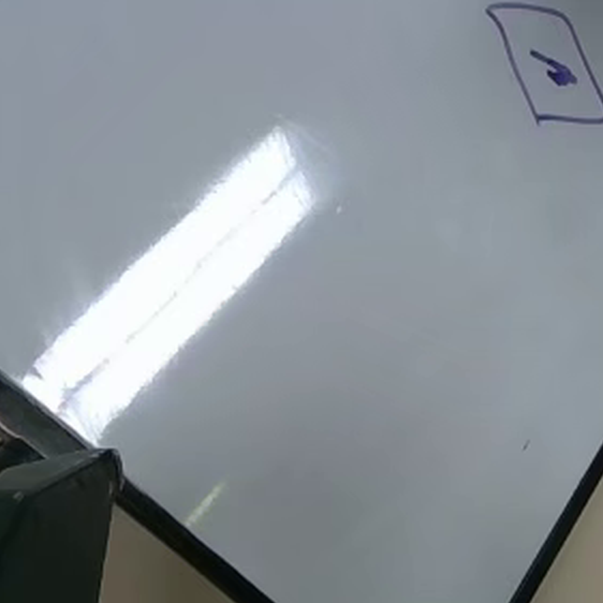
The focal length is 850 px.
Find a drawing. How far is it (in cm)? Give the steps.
Location: (554, 76)
Endpoints: (522, 3), (576, 122)
Size in the image = sqrt((576 - 522)^2 + (122 - 3)^2) = 131 px
Physical size: about 4.1 cm
Depth = focal length * physical size / size in the image = 850 * 4.1 / 131 = 26.6 cm
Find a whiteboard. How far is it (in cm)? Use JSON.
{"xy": [329, 198], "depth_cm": 21.5}
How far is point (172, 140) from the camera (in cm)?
20.3
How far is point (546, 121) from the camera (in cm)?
24.9
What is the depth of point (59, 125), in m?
0.19
